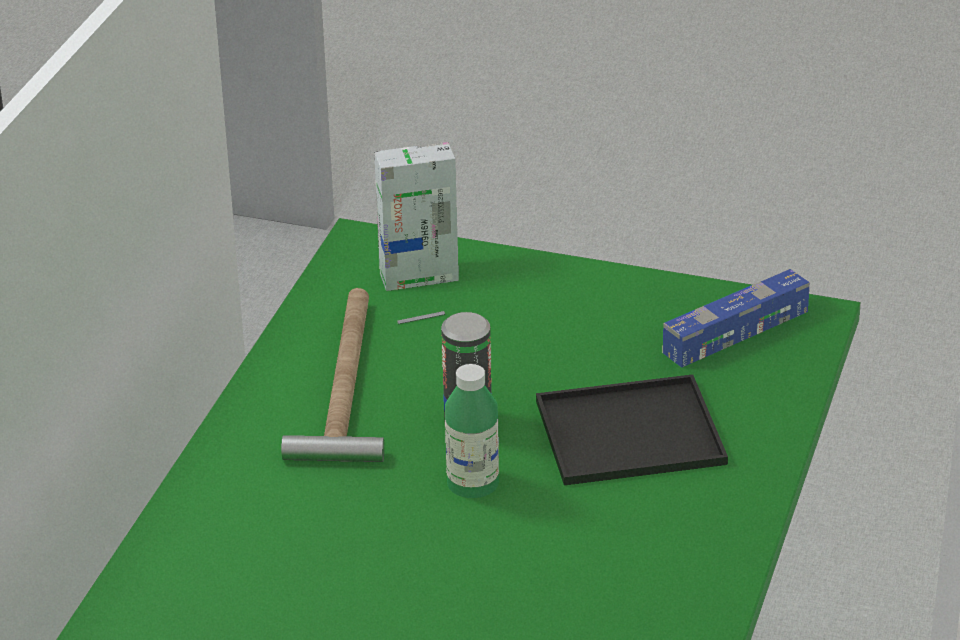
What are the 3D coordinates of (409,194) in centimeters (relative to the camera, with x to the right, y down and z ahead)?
(-8.3, -14.7, 294.1)

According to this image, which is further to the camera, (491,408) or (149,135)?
(149,135)

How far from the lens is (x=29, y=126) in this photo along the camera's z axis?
2.610 m

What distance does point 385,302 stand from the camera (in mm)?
2992

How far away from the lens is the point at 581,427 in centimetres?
278.0

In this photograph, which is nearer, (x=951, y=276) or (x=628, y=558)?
(x=628, y=558)

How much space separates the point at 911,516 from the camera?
3.914m

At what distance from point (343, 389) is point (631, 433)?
326 millimetres

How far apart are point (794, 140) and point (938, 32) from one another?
1.791 ft

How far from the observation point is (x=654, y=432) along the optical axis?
2771 millimetres

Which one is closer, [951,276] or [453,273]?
[453,273]

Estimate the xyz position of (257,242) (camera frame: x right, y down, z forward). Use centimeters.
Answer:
(-40.7, -14.2, 458.6)

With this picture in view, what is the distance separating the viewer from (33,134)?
2.622 m

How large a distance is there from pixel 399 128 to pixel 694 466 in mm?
2292

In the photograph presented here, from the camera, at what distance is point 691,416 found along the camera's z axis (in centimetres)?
279.3

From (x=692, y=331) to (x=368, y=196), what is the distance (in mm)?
1922

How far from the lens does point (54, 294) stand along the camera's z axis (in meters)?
2.736
